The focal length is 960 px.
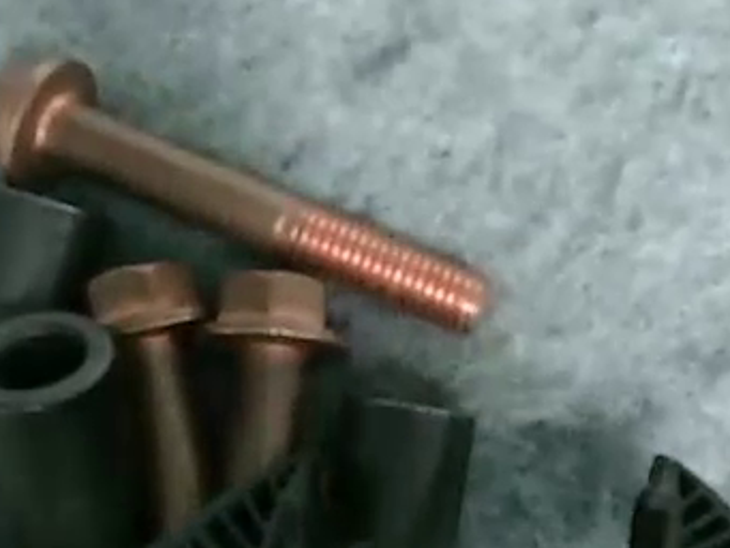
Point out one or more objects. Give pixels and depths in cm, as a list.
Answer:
- long bolt [223,208]: 12.9 cm
- black sleeve [399,540]: 11.9 cm

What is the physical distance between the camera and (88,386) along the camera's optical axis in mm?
113

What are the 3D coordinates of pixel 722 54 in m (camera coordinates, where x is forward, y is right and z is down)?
(0.133, 0.049, -0.030)

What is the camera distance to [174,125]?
144mm

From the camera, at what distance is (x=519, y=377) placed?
129mm

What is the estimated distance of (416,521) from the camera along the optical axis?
0.119m

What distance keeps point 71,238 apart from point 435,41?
0.190ft

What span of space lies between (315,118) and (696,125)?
0.053 m

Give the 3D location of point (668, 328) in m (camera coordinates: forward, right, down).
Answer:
(0.127, 0.041, 0.007)

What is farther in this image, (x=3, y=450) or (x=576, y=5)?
(x=576, y=5)

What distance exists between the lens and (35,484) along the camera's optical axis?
0.115 metres

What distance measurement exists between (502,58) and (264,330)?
5.3 cm

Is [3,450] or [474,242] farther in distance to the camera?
[474,242]

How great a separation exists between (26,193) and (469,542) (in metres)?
0.076

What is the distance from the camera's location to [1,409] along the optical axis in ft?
0.364

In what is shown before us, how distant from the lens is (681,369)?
12.6 centimetres

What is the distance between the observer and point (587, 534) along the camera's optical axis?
0.406 ft
